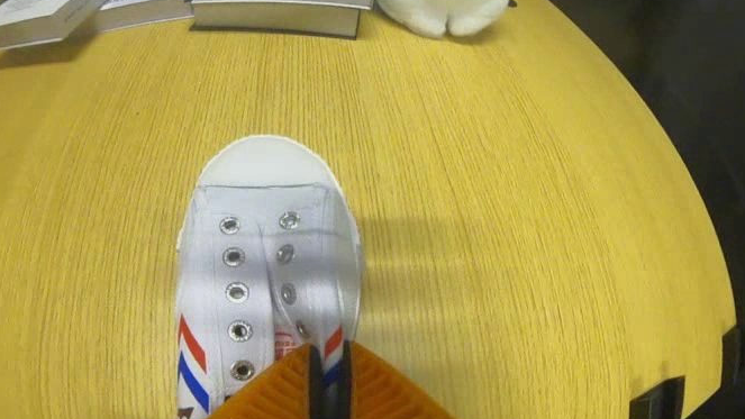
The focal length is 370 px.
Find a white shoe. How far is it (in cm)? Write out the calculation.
Location: (264, 258)
Opposite edges: (176, 284), (360, 284)
Apparent size = 360 − 176 = 184 px
True size ≈ 7.9 cm
Distance from the camera = focal length × true size ÷ apparent size = 370 × 7.9 ÷ 184 = 15.9 cm
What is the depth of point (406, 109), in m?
0.270
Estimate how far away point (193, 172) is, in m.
0.230
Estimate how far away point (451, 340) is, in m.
0.187
